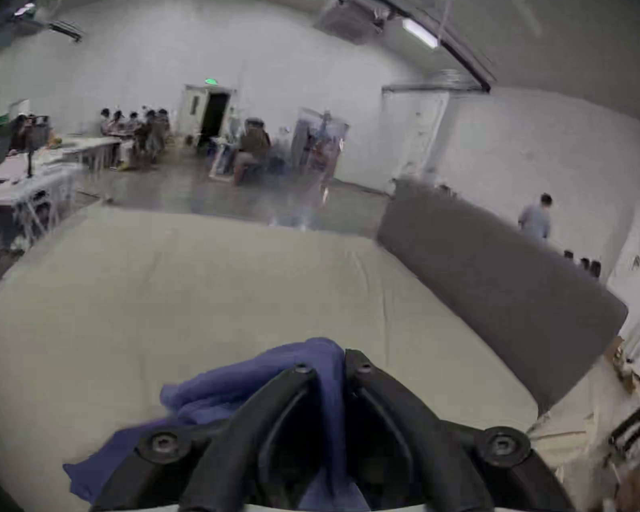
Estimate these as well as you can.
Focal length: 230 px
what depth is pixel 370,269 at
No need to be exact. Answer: 1.1 m
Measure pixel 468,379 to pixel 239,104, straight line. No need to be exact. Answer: 7.2 m
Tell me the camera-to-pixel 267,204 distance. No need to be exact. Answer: 3.4 m
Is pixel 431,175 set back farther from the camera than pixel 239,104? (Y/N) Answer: Y
